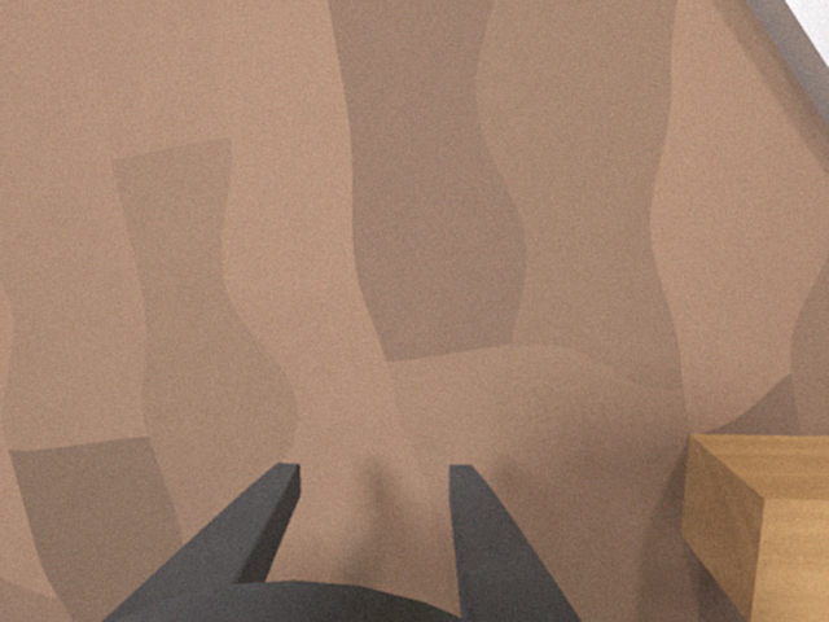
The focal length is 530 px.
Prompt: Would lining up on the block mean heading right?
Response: yes

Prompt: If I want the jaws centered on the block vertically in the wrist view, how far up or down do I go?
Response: 0.6 inches down

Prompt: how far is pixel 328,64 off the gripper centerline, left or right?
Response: 0.7 inches left

